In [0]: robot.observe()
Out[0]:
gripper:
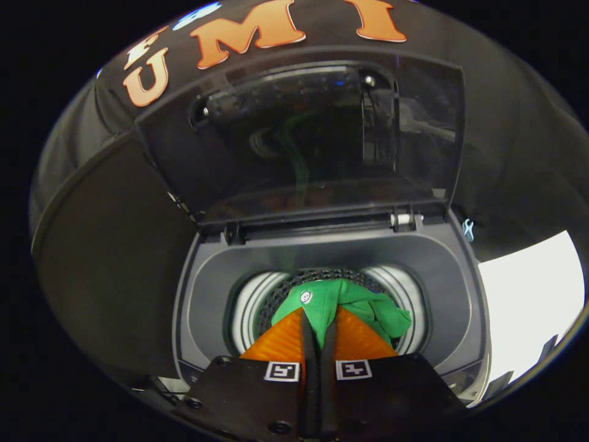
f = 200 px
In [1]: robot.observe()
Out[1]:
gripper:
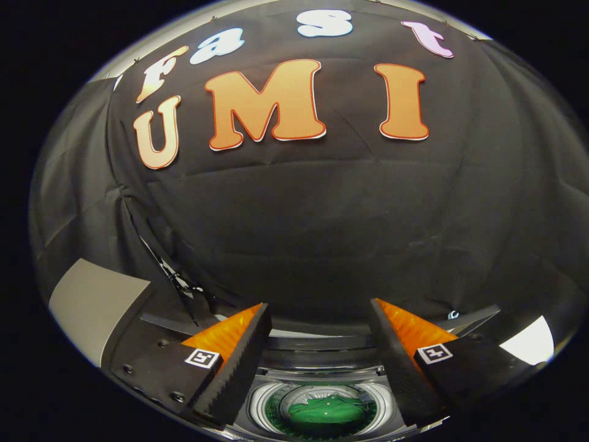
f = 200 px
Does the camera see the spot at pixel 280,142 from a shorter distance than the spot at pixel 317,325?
yes

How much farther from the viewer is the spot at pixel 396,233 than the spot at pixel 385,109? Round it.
18 cm

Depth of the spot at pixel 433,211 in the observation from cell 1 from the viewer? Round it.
58 cm

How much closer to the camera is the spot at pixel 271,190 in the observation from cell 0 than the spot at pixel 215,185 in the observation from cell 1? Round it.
41 cm

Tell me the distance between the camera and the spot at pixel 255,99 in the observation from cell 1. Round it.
51 cm

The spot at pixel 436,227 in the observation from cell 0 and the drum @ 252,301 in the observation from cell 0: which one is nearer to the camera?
the spot at pixel 436,227 in the observation from cell 0

